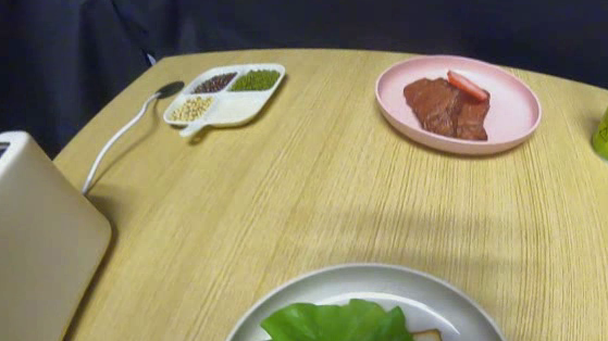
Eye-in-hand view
lens-to-round white plate at (368, 286) distance: 9.7 in
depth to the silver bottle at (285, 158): not in the image
nearest pick (the spot at pixel (261, 280), the spot at pixel (442, 128)): the spot at pixel (261, 280)
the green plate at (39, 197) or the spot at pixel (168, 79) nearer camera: green plate not found
